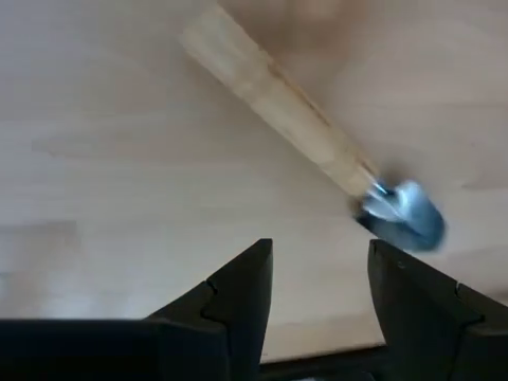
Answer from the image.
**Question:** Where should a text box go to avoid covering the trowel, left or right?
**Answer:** left

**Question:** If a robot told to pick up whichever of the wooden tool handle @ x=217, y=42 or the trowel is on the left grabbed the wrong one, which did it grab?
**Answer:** the trowel

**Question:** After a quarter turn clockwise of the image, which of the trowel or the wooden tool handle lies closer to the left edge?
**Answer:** the trowel

